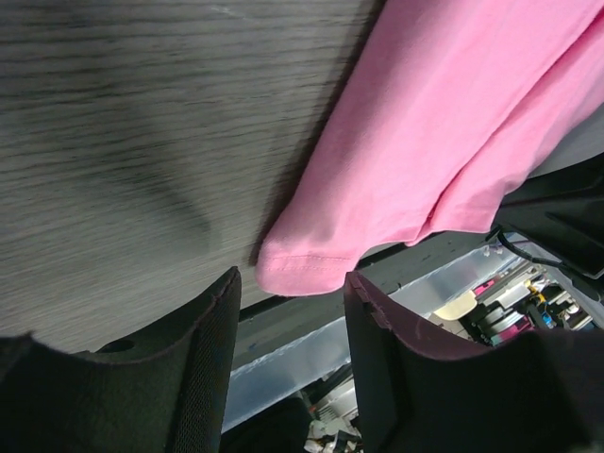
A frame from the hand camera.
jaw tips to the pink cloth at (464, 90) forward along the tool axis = 0.05 meters
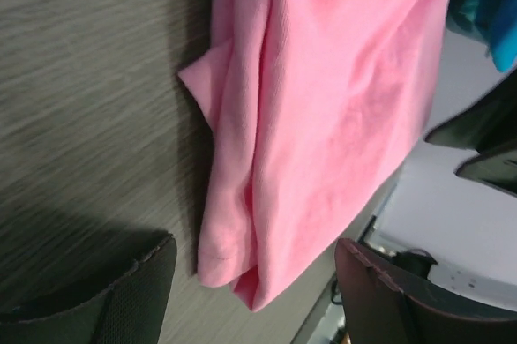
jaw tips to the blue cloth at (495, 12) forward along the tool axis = 0.34 meters
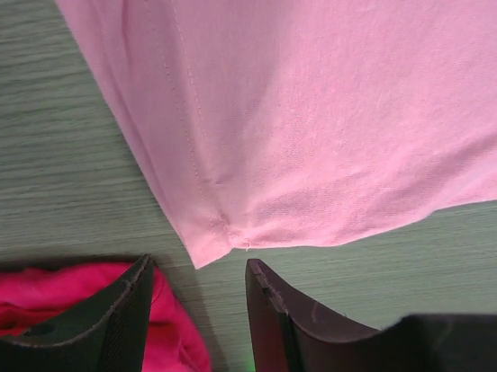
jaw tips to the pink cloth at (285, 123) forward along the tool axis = 0.02 meters
